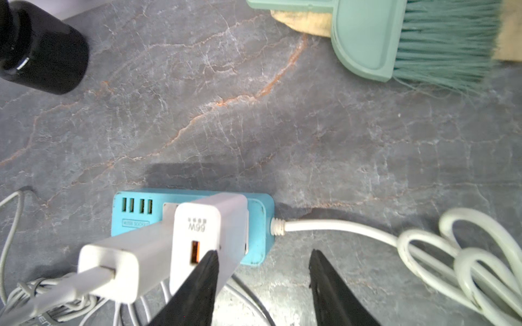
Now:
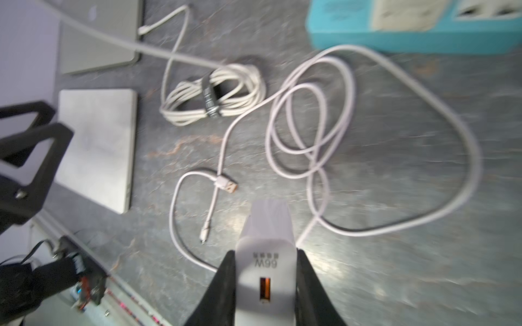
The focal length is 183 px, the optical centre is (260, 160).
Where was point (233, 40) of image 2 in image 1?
[76, 230]
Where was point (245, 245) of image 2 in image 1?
moved
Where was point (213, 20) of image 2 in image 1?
[56, 207]
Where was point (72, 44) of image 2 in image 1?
out of view
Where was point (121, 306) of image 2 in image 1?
out of view
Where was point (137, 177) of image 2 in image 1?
out of view
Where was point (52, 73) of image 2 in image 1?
out of view
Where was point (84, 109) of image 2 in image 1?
out of view
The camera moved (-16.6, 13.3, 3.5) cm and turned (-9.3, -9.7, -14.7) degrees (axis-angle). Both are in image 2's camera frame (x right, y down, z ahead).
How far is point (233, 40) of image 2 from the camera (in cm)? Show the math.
Match in image 1: (76, 230)
Lens distortion: small, but non-square pixels can throw off triangulation
Depth ≈ 24.3 cm
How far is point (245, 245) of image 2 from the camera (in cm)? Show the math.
Match in image 1: it moved, so can't triangulate
Depth ≈ 8.1 cm
